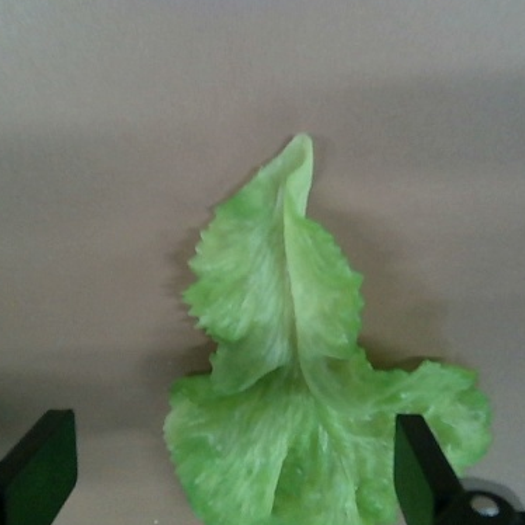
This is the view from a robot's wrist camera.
**Measure how far the ruffled green lettuce leaf at pixel [301, 437] is from the gripper's fingertips. Report lengths in millimetres.**
Approximately 46mm.

